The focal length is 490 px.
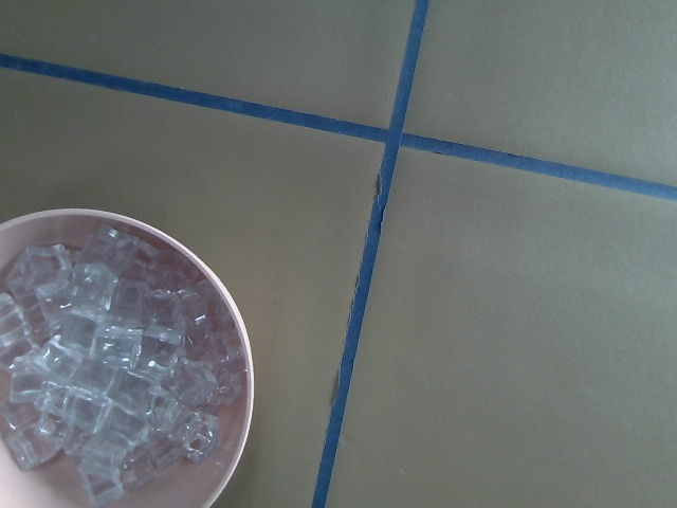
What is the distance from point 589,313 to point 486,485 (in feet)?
0.496

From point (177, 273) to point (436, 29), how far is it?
0.258m

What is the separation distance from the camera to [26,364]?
1.010 feet

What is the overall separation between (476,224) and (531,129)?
0.082 metres

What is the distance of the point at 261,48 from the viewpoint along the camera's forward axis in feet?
1.207

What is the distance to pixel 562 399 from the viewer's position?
1.208 feet

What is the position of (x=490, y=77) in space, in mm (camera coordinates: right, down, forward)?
(112, -130, 365)

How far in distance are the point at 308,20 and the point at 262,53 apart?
42mm

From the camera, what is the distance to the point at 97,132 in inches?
14.57

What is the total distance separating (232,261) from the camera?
1.211 ft

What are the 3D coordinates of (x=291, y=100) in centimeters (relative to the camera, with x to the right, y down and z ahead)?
(-3.6, -11.5, 36.8)

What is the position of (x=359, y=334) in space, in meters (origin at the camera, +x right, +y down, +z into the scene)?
(0.015, 0.062, 0.369)

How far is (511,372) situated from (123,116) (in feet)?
1.150

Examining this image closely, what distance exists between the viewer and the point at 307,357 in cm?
37.0

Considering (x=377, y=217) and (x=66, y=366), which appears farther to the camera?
(x=377, y=217)

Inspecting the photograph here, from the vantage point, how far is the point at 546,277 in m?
0.367

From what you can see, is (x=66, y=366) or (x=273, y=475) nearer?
(x=66, y=366)

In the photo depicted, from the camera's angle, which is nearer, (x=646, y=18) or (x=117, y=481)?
(x=117, y=481)

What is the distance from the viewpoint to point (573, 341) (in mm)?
367

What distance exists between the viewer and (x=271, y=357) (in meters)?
0.370

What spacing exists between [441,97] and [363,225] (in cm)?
11.2
